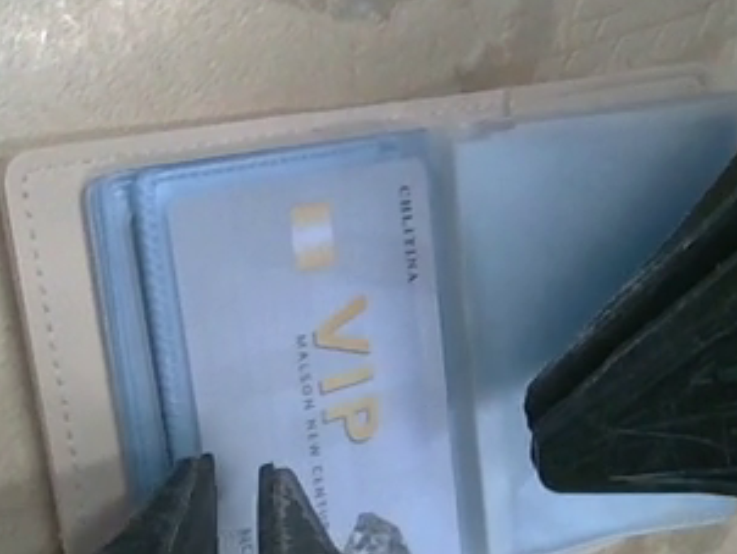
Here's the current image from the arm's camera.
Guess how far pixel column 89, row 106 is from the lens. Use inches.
5.9 inches
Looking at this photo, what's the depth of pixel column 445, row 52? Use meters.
0.194 meters
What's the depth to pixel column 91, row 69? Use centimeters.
15.0 centimeters
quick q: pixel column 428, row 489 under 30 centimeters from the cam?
yes
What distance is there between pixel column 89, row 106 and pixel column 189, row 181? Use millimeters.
20 millimeters
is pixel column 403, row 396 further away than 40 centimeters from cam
no
